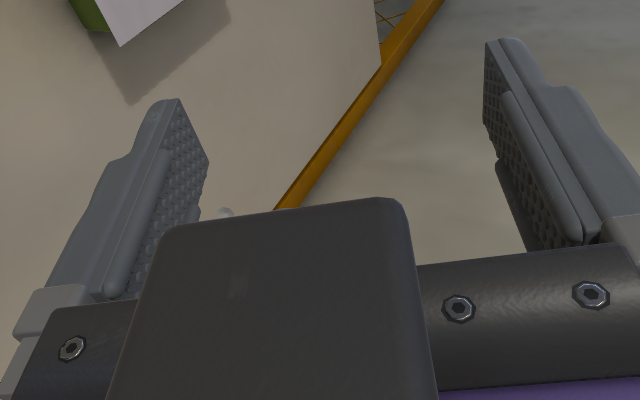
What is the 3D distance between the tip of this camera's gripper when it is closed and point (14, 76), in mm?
239

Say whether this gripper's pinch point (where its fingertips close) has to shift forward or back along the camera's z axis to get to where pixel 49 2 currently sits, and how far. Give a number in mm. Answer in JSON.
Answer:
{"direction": "forward", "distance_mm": 145}

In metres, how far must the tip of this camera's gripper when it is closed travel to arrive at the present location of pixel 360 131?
0.561

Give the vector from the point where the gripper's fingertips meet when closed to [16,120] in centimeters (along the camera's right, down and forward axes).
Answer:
(-19.4, -2.0, 14.2)

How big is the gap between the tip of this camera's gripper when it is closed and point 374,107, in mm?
606

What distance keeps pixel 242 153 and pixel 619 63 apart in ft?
1.892

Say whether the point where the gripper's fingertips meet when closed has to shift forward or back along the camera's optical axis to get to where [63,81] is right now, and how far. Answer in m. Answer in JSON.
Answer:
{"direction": "forward", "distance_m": 0.163}

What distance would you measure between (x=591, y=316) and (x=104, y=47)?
35.7 centimetres

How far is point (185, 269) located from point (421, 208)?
0.540 metres

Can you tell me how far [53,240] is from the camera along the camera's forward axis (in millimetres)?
336

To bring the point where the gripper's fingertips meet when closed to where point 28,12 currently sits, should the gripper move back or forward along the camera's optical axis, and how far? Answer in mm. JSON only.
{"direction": "forward", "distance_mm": 135}

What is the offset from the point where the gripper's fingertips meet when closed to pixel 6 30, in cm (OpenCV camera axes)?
(-19.0, -7.0, 12.7)

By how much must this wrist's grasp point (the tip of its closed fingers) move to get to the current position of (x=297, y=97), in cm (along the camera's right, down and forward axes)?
(-3.1, -9.2, 41.2)

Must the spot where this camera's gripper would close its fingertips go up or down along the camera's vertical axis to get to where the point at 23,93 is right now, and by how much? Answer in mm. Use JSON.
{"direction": "up", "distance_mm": 37}

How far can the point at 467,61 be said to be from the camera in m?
0.783

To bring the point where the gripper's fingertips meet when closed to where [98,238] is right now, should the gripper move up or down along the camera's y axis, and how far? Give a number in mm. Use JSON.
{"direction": "down", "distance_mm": 39}

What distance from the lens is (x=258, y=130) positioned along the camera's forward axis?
1.689 ft

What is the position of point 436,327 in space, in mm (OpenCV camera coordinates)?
(16, 18, 67)

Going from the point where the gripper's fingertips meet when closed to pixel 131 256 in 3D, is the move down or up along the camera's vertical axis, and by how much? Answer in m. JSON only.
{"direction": "down", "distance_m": 0.043}

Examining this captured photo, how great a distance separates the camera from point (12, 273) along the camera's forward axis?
12.41 inches
